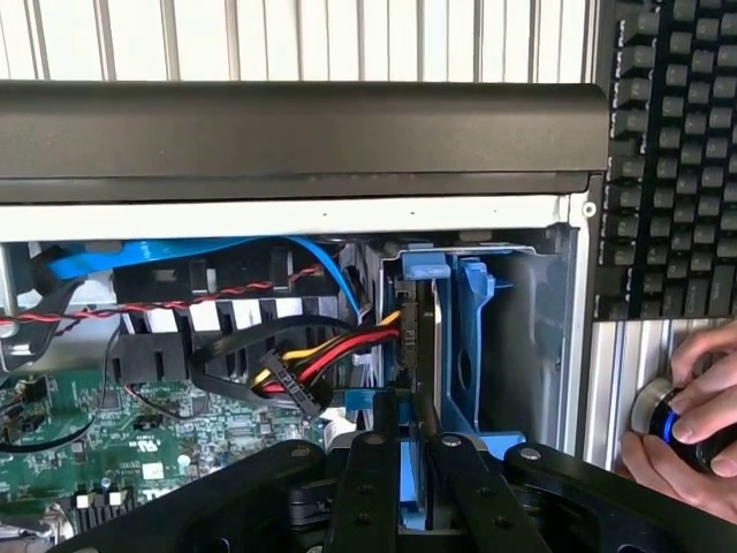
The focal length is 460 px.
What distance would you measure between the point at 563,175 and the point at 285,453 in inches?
4.81

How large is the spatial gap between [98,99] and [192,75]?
0.601 ft

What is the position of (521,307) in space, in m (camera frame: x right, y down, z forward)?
(0.071, 0.012, 0.211)

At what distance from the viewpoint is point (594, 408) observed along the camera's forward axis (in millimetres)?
366

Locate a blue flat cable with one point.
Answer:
(147, 252)

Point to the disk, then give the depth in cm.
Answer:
(417, 347), 17.5 cm

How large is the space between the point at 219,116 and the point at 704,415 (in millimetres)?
363

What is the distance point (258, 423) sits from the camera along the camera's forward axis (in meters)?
0.316

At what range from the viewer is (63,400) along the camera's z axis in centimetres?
29.9

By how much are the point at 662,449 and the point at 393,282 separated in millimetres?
297

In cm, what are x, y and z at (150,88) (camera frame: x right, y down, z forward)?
(-6.7, -5.9, 13.8)

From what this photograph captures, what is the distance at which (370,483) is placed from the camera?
87mm

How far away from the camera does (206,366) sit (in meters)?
0.225

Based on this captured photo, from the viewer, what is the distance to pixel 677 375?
347mm

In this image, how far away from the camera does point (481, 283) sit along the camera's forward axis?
7.26 inches

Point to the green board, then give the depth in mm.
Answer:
(149, 438), 310 mm

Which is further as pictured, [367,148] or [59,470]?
[59,470]

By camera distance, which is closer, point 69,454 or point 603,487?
point 603,487

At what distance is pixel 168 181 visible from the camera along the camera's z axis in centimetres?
13.8

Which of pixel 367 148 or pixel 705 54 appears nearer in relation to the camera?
pixel 367 148

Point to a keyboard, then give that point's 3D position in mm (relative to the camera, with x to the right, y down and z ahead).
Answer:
[674,149], at (201, -87, 294)
